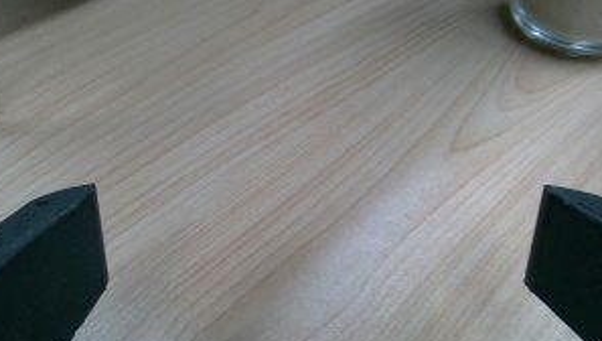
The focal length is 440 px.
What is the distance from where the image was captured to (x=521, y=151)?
19.3cm

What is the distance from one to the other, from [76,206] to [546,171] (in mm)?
177

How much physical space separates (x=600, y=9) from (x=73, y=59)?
27.0 cm

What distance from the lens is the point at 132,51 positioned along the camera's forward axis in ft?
0.799

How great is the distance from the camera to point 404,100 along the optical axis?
0.704ft

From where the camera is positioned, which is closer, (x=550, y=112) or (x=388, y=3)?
(x=550, y=112)

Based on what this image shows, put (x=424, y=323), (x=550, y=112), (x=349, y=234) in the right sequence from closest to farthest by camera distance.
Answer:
1. (x=424, y=323)
2. (x=349, y=234)
3. (x=550, y=112)

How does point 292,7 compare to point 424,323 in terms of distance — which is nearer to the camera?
point 424,323

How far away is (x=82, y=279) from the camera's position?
81mm

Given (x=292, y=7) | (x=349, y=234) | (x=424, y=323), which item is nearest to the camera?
(x=424, y=323)

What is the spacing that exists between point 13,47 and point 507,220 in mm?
275

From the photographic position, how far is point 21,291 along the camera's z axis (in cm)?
6.3

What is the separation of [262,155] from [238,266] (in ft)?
0.178

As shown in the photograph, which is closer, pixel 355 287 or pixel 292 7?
pixel 355 287

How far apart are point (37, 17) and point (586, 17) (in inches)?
12.21

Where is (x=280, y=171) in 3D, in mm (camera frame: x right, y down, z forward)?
(-9, 0, 186)

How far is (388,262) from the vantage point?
6.27 inches

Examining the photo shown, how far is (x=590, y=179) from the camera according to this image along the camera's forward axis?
0.183m

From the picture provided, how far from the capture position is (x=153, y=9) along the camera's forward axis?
272 mm

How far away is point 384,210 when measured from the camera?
174 mm

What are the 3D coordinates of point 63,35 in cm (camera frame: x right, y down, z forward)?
(-14.3, -8.1, 25.5)

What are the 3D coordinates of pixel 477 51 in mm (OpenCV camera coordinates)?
(92, -63, 239)

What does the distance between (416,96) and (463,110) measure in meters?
0.022
